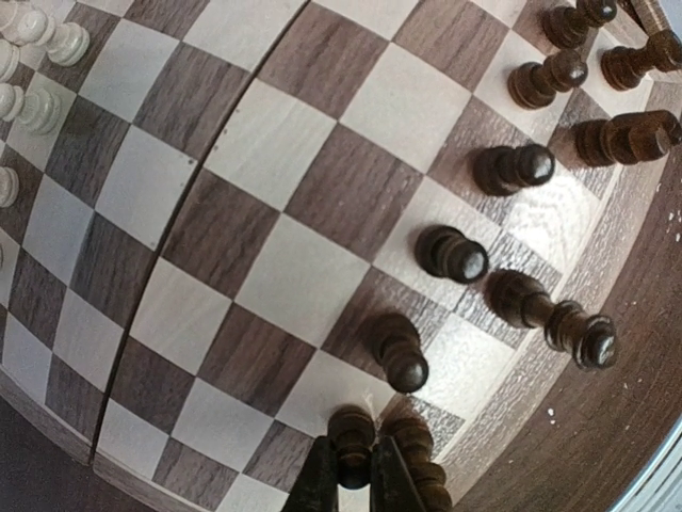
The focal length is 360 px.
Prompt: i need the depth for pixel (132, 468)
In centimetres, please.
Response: 11.4

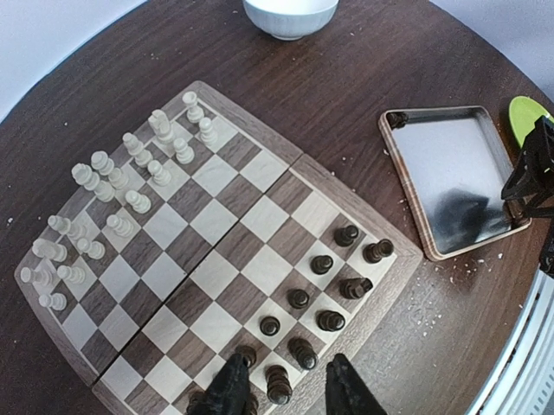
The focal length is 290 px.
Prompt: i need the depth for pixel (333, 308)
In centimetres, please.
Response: 22.1

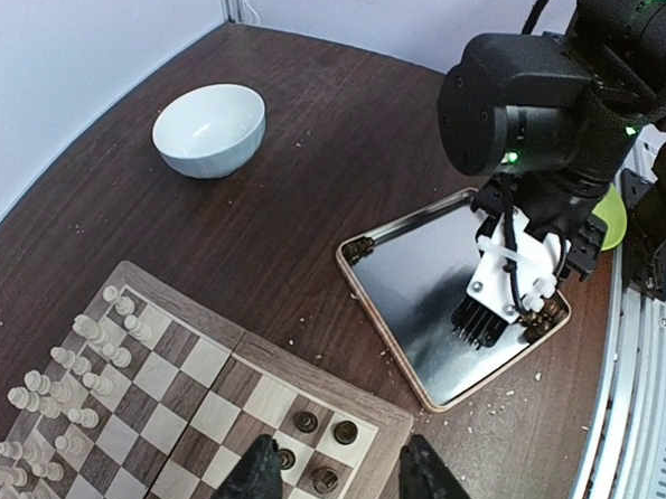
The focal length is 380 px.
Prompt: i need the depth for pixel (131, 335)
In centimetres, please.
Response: 27.5

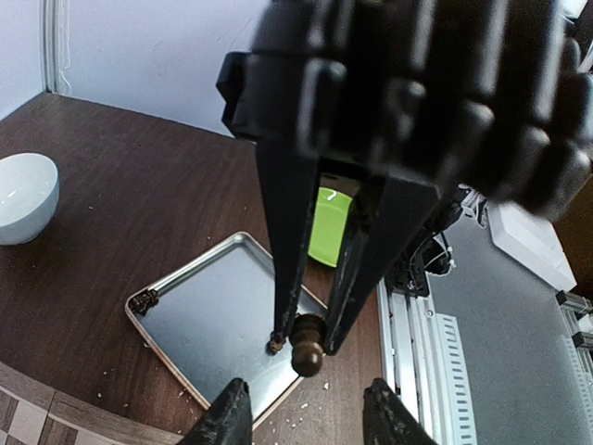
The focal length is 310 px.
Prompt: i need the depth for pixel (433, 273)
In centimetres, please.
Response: 45.3

